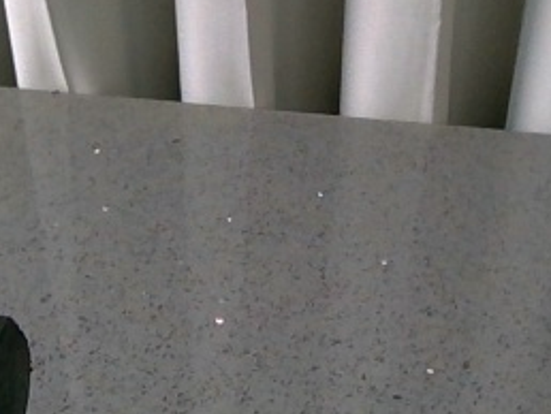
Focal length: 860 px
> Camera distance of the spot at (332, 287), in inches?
roughly 19.4 inches
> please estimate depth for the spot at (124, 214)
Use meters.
roughly 0.554 meters
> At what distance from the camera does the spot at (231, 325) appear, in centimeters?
roughly 46.6 centimeters
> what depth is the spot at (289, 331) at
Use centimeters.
roughly 46.1 centimeters
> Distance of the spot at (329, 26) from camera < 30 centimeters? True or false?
false
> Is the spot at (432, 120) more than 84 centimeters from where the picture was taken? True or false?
false
